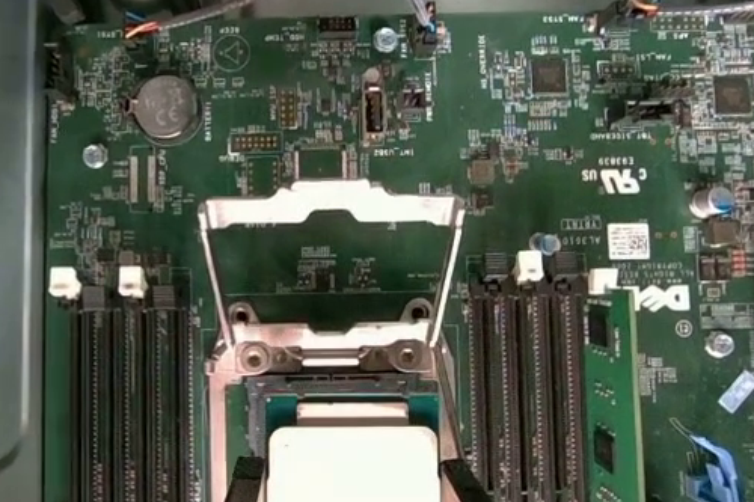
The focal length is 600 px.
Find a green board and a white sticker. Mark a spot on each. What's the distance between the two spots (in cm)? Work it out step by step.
Green board: at (498, 121), depth: about 19.0 cm
White sticker: at (629, 238), depth: about 18.7 cm
Gap across the image: about 5.5 cm
Depth gap = 19.0 - 18.7 = 0.3 cm
Straight-line distance = sqrt(gap across the image^2 + depth gap^2) = sqrt(5.5^2 + 0.3^2) = 5.5 cm
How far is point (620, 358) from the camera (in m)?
0.158
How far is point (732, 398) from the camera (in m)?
0.183
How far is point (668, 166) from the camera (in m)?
0.188
